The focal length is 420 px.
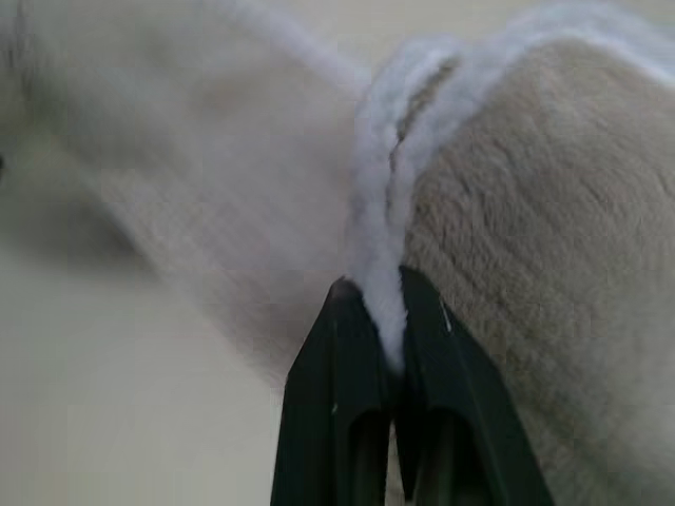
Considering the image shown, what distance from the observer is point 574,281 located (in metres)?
0.090

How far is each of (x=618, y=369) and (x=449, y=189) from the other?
0.172 feet

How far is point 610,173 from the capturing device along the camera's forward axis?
9.5 centimetres

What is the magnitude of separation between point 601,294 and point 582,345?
12mm

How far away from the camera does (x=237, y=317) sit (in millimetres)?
124

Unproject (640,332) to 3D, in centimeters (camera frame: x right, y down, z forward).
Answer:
(6.7, 1.7, 8.9)

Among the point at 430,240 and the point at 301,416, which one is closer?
the point at 301,416

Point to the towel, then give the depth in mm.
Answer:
(528,242), 91 mm

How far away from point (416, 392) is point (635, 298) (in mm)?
61

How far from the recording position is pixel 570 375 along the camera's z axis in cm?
8.6

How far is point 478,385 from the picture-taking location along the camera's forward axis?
0.203ft

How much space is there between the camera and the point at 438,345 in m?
0.066

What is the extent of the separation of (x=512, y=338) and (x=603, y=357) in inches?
0.82

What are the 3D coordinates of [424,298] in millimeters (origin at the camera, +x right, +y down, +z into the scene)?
(16, 8, 73)

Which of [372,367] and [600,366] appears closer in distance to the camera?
[372,367]

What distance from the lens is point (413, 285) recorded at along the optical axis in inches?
2.99

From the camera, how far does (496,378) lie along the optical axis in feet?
0.209
